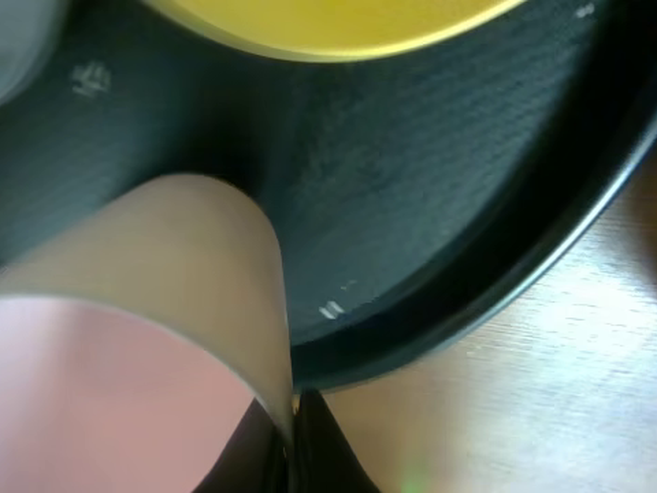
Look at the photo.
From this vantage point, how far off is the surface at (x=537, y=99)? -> Around 12.7 centimetres.
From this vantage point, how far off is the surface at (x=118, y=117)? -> Around 15.6 centimetres.
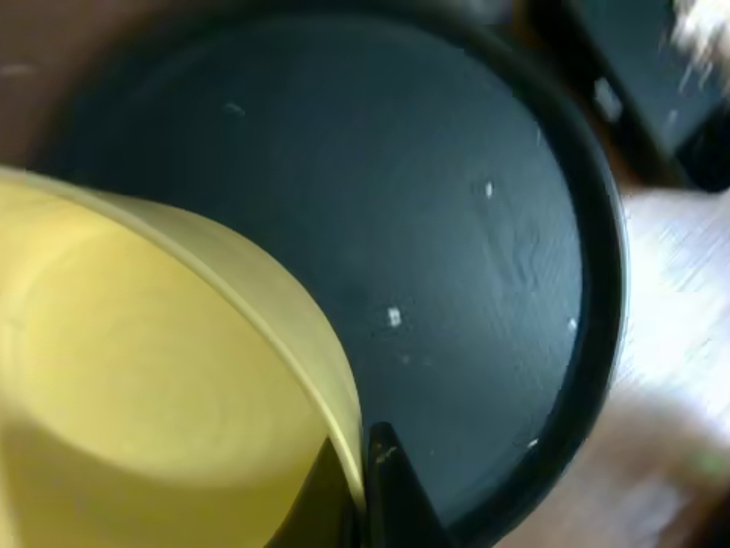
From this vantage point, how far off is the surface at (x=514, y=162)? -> Around 31.5 centimetres.
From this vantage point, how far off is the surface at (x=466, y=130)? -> Around 30.6 centimetres.
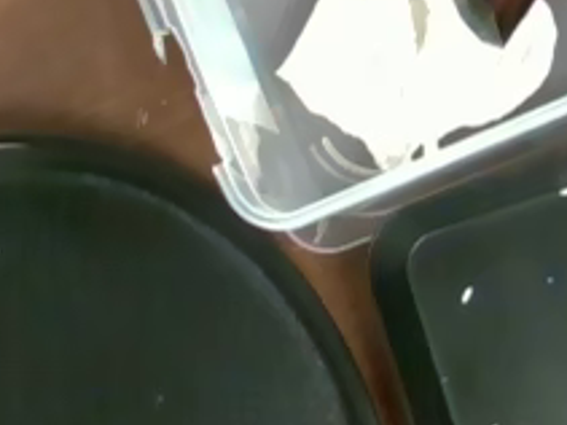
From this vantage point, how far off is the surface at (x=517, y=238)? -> Around 36.0 centimetres.
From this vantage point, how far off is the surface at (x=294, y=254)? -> Around 38.6 centimetres.
